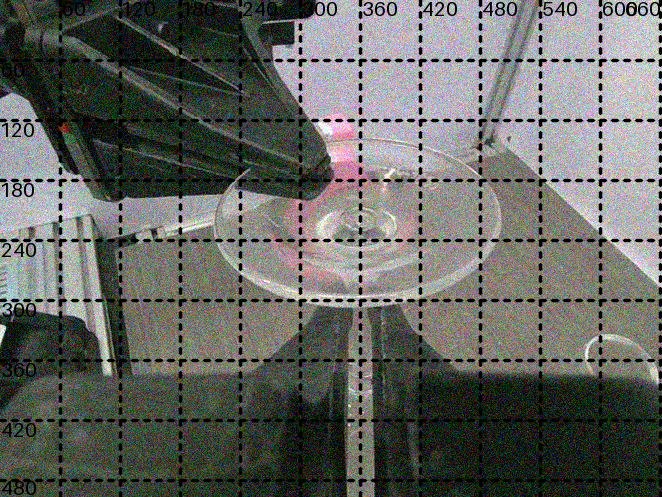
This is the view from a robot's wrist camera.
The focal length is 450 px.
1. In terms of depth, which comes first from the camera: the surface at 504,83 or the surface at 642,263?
The surface at 642,263
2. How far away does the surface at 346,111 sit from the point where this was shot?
73.2 centimeters
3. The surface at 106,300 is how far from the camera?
59.7 centimeters
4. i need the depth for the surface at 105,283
61.5 centimeters
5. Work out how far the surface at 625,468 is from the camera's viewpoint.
2.8 centimeters
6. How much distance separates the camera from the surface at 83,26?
13.3 centimeters
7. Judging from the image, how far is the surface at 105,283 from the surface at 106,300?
2.9 centimeters
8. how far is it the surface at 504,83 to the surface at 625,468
88.3 centimeters
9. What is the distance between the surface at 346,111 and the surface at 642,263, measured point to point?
52.2 centimeters
